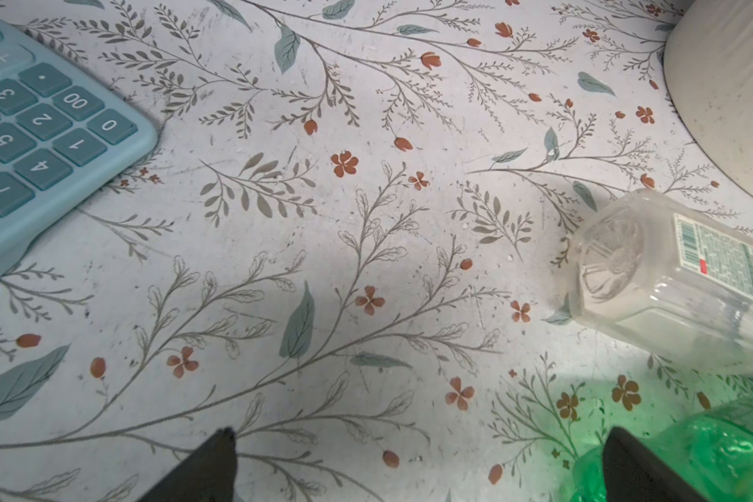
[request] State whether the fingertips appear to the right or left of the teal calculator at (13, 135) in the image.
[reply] right
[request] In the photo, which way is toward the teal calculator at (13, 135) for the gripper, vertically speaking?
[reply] up
